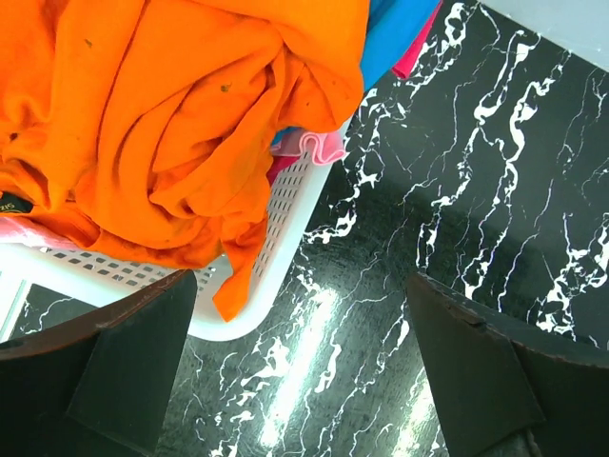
Question: Straight-line distance, gripper fingertips to the orange cloth at x=145, y=109? Give it in centimetres. Just the number.
Answer: 11.2

